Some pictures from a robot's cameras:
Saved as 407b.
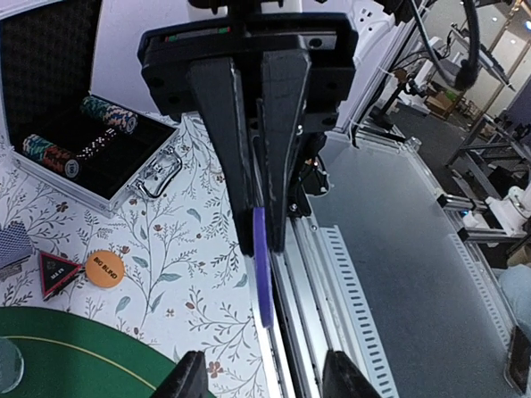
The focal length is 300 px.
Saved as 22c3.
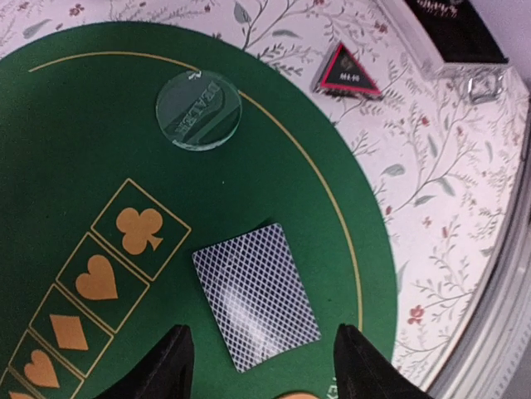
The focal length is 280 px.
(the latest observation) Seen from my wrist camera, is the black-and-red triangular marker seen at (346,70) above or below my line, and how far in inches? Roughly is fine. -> Just 4 inches up.
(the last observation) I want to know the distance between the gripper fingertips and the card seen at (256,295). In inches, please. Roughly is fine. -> Approximately 3 inches.
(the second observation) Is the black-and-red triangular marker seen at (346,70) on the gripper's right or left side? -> Should be right.
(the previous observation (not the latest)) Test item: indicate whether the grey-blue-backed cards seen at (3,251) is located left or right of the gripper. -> Going by the photo, left.
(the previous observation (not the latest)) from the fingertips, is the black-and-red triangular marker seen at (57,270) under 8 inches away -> nope
